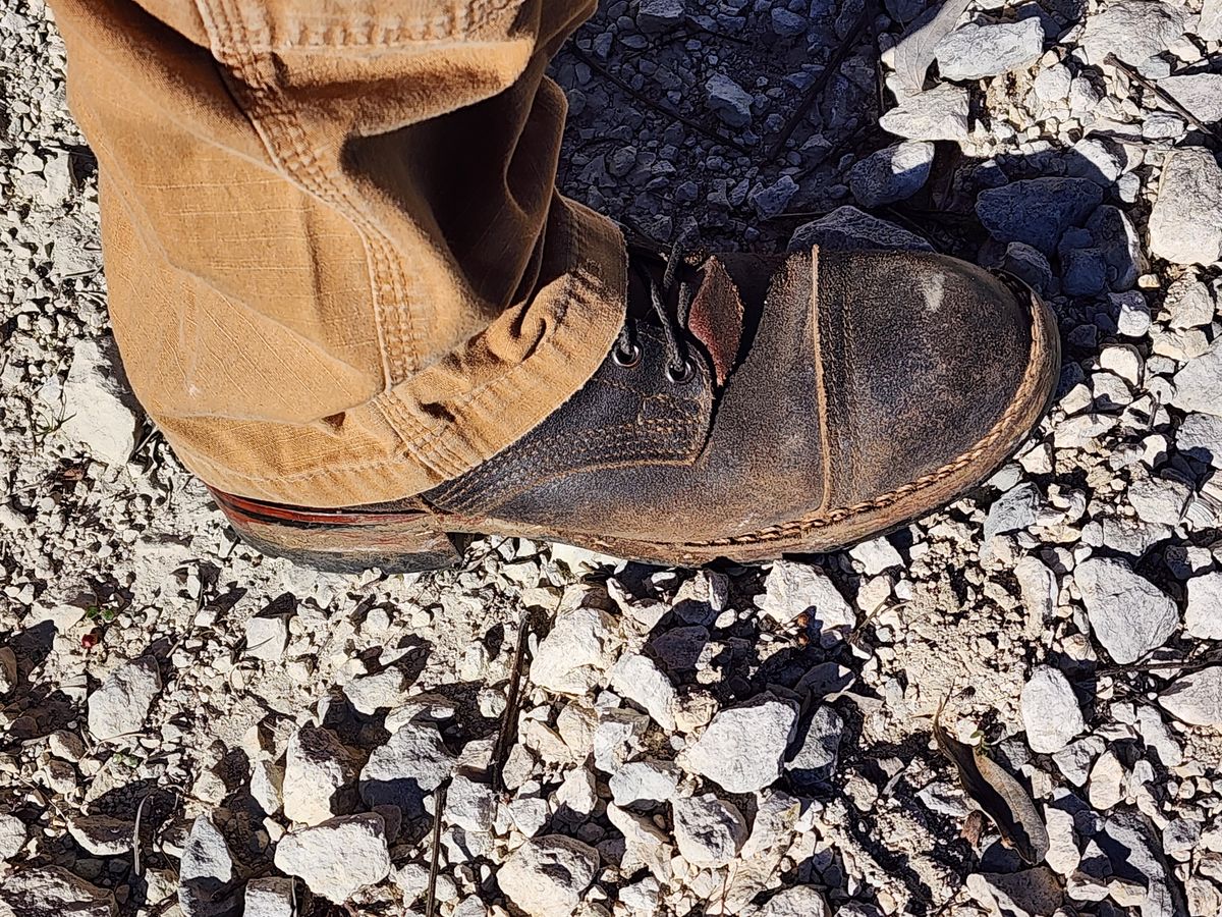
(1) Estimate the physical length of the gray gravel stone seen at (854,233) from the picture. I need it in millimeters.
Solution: 56 mm.
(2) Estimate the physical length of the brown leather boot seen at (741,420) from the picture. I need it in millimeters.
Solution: 288 mm.
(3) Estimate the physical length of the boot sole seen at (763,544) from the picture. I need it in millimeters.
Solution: 283 mm.
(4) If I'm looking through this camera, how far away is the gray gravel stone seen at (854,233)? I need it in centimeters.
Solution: 67.2 cm.
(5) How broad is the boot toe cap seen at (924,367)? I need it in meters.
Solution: 0.096 m.
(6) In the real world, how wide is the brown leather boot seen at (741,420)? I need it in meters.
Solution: 0.106 m.
